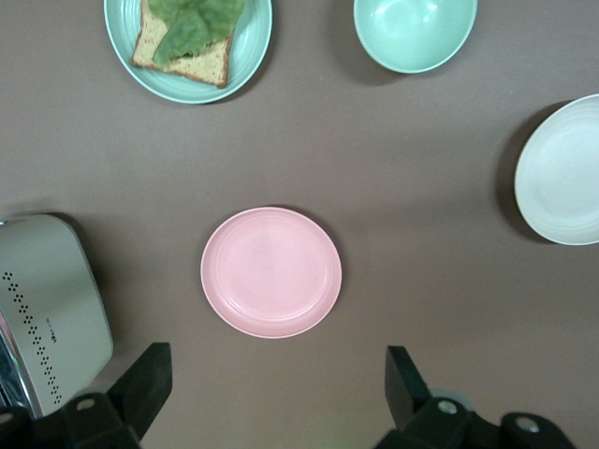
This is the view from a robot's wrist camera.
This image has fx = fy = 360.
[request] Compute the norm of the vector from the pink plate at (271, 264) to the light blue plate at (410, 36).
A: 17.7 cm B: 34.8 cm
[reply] B
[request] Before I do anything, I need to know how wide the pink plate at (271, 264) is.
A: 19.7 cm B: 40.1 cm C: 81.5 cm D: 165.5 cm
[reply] A
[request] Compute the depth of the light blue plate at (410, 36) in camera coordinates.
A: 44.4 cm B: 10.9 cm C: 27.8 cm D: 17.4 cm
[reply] A
